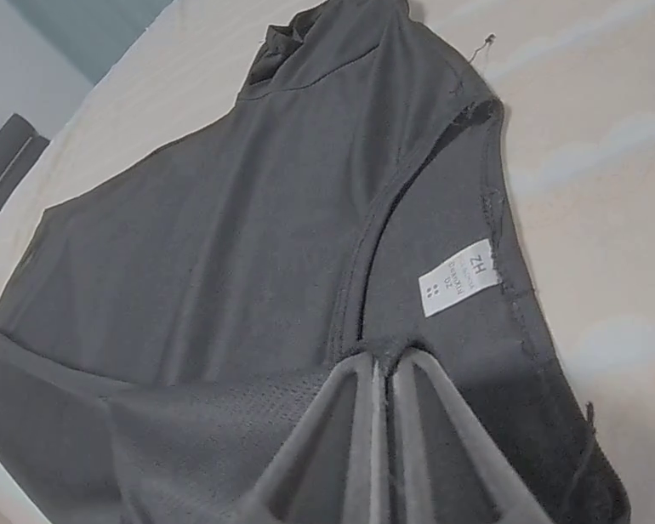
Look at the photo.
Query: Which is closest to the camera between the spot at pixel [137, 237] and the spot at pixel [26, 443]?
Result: the spot at pixel [26, 443]
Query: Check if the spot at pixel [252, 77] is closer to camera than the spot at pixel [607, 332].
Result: no
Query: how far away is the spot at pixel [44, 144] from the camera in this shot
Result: approx. 215.0 centimeters
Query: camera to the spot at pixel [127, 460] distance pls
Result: approx. 20.6 centimeters
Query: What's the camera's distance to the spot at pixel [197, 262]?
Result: approx. 26.9 centimeters
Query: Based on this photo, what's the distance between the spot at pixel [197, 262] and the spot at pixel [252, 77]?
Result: approx. 19.9 centimeters
